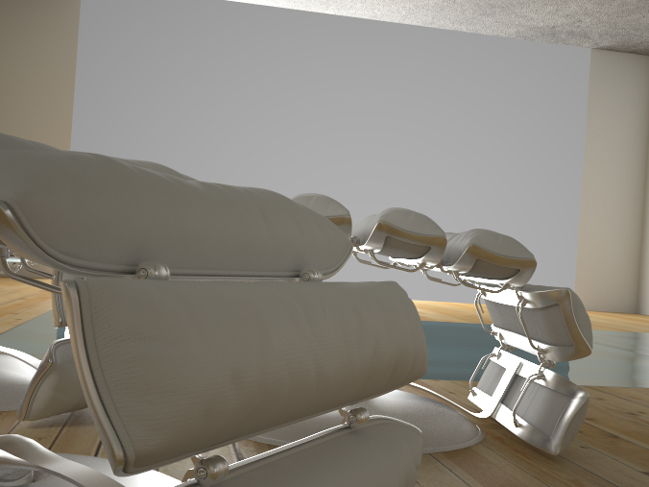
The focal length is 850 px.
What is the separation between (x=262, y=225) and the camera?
87 cm

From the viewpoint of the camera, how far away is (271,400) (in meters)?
0.64

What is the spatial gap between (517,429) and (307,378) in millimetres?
935

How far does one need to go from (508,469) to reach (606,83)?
720 centimetres

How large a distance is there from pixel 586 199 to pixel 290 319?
7.61m

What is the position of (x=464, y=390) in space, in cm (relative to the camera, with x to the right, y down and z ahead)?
(37, 39, 222)

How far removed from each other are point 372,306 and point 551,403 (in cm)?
75

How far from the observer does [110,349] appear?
1.75ft

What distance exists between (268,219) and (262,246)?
0.03m

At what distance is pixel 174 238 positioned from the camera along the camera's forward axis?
73 centimetres

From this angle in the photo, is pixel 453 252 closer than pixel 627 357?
Yes

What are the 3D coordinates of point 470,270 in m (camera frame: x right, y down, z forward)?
(0.26, 0.05, 1.51)

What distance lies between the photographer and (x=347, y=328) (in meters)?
0.78

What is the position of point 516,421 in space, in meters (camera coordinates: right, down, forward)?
(0.35, 0.32, 1.53)

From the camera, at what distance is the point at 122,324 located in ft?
1.77

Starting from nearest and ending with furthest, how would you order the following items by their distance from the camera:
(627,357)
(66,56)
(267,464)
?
1. (267,464)
2. (627,357)
3. (66,56)

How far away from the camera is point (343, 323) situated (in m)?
0.78

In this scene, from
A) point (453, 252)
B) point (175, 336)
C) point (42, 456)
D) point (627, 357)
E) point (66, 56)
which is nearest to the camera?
point (175, 336)

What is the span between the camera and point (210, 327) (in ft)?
1.93

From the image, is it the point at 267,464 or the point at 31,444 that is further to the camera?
the point at 31,444

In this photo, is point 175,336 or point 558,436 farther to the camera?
point 558,436

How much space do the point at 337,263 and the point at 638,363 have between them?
8.31 feet

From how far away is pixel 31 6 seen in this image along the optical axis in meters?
7.06
